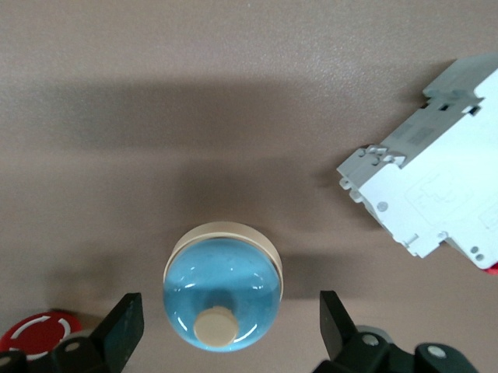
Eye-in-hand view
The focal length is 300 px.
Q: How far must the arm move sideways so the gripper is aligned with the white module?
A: 78 millimeters to the right.
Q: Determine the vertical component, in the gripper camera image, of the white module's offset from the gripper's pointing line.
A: 67 millimeters up.
